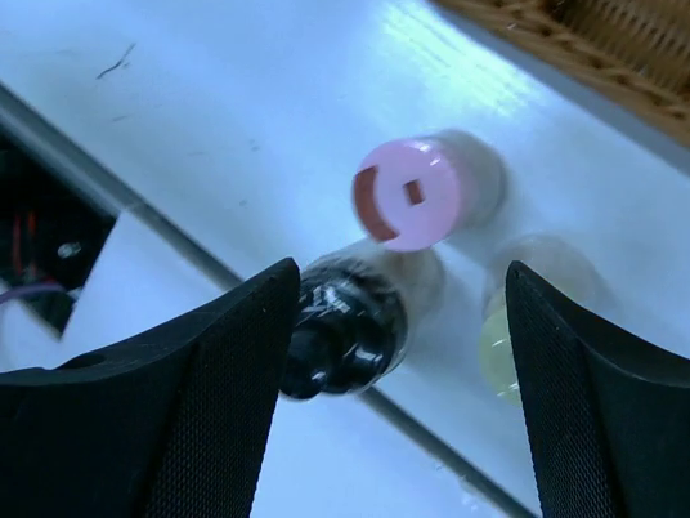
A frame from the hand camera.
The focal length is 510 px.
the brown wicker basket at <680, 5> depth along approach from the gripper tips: 6.6 inches
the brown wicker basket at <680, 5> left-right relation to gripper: right
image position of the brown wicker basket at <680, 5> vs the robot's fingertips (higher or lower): higher
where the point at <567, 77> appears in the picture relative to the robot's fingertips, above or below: above
